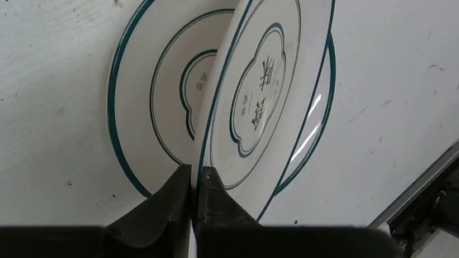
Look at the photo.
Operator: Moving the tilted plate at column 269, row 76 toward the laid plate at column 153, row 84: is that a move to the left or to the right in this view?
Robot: left
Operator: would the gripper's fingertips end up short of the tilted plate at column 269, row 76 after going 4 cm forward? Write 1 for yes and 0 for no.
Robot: 1
